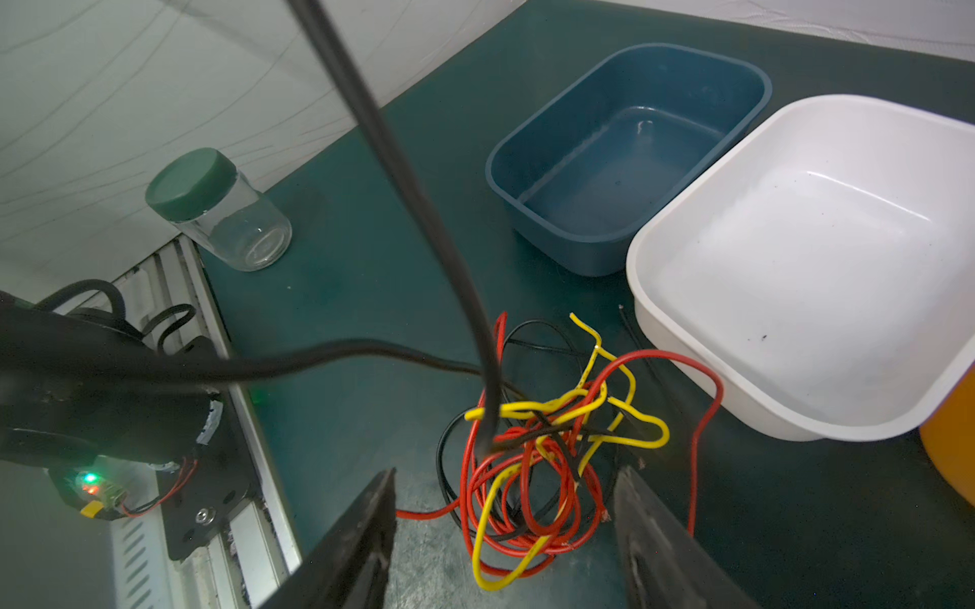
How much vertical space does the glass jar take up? As it sits, the glass jar is 114 millimeters tall.
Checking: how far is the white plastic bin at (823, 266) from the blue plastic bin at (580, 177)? As the crow flies, the white plastic bin at (823, 266) to the blue plastic bin at (580, 177) is 220 millimeters.
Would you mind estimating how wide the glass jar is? The estimated width of the glass jar is 83 millimeters.
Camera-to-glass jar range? The camera is separated from the glass jar by 335 millimeters.
